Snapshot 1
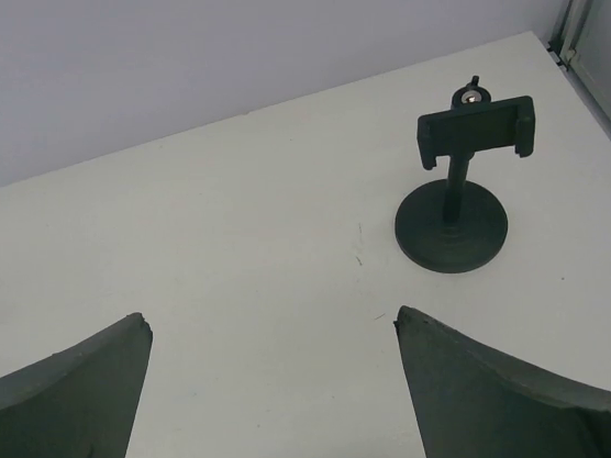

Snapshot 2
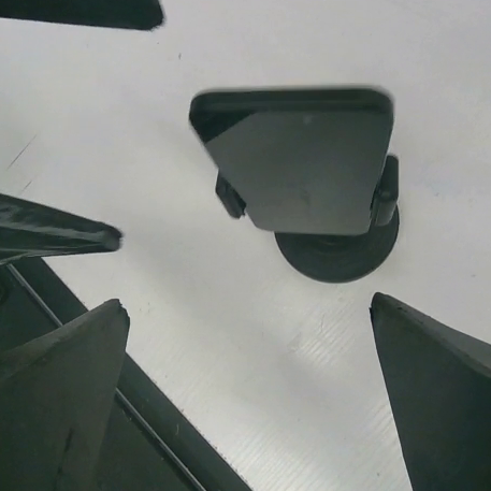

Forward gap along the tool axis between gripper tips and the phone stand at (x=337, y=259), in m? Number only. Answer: 0.150
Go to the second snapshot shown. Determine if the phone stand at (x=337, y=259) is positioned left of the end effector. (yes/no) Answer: No
